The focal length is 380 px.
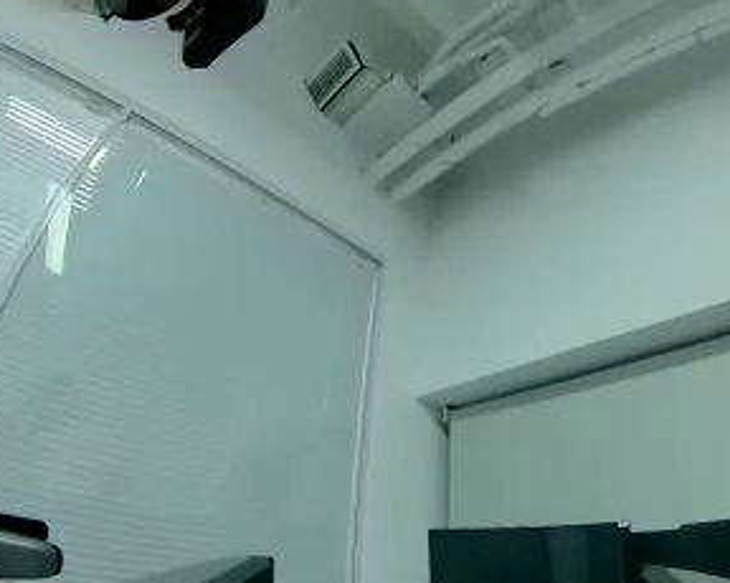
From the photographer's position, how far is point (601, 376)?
1.11 metres

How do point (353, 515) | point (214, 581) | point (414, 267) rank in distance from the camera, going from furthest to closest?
point (414, 267) → point (353, 515) → point (214, 581)

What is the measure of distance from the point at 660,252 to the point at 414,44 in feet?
6.08

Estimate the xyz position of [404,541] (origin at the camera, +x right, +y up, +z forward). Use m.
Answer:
(0.114, -0.902, 1.201)

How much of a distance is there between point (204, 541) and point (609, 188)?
5.869 ft

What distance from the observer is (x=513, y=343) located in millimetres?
1306

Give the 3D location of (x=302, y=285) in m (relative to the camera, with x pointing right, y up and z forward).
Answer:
(-0.233, 0.026, 1.484)

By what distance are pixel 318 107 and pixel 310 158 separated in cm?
36.8

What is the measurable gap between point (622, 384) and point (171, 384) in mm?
1382

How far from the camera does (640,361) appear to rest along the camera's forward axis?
1.03 m

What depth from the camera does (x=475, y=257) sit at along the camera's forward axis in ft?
5.67

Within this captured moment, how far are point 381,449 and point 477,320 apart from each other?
645 millimetres

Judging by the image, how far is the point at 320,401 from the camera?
1.31m

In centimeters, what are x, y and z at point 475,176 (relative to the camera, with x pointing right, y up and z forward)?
(58.1, 65.0, 207.9)

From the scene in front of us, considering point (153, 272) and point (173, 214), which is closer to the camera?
point (153, 272)

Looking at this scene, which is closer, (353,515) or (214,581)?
(214,581)

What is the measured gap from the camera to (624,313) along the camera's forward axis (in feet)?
3.32

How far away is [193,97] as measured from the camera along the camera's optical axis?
1.49 m

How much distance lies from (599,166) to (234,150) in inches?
56.39

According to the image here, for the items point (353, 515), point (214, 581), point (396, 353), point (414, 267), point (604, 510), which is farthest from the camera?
point (414, 267)

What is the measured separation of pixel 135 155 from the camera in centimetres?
126.0

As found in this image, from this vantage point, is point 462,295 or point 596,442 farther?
point 462,295

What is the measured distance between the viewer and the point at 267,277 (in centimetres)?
140.2
